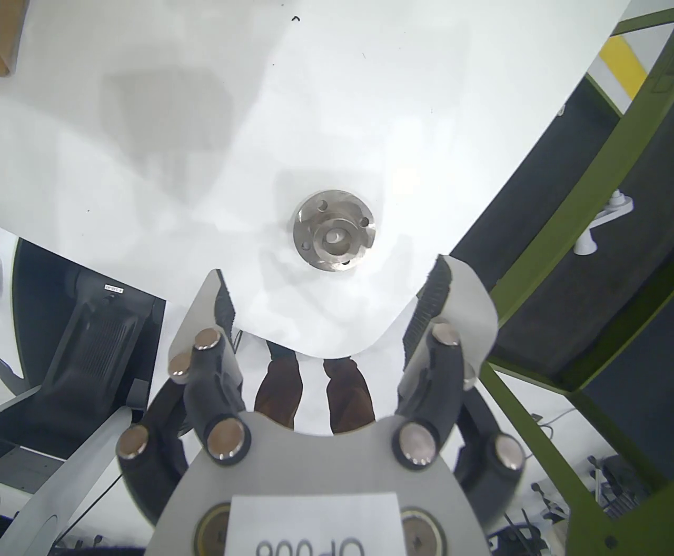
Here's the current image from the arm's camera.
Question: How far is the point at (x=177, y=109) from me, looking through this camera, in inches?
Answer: It's about 5.6 inches away.

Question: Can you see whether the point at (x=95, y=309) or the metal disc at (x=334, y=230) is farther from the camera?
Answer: Probably the point at (x=95, y=309).

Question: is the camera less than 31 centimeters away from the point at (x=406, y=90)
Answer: Yep.

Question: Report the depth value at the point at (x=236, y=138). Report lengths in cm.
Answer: Maybe 15.1 centimeters.

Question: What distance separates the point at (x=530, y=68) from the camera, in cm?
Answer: 13.8 centimeters, roughly.

